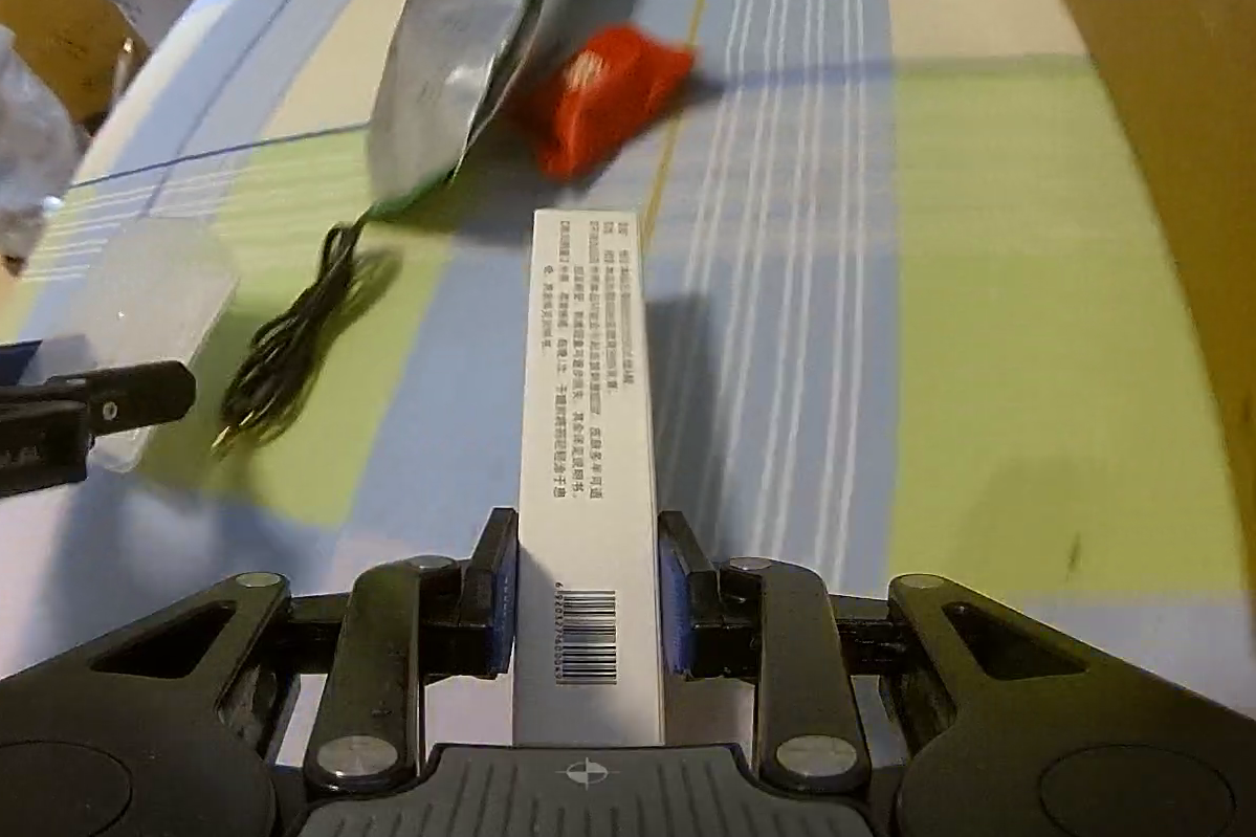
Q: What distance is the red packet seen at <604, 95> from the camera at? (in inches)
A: It's about 10.1 inches away.
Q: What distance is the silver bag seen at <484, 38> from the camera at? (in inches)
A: It's about 9.8 inches away.
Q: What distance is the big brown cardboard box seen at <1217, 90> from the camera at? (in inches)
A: It's about 4.5 inches away.
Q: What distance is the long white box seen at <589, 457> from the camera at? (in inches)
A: It's about 5.2 inches away.
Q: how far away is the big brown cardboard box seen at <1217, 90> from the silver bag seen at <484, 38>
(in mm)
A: About 216 millimetres apart.
